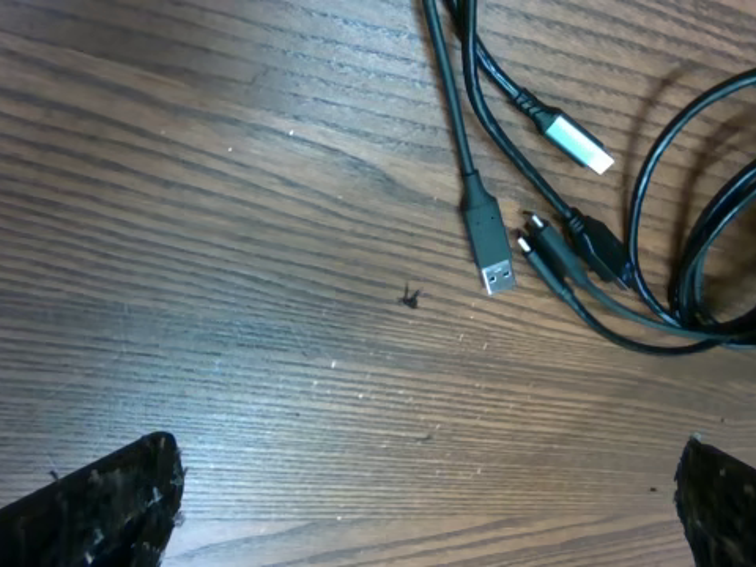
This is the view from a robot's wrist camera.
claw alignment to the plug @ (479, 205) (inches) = 0.6 to the right, then 0.6 up
